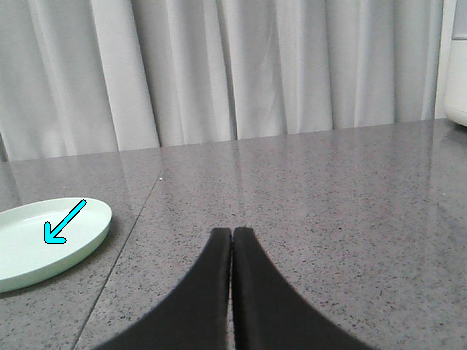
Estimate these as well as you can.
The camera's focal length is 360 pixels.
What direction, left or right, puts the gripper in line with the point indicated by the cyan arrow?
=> left
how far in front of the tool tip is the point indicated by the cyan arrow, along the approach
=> Looks like 27.0 cm.
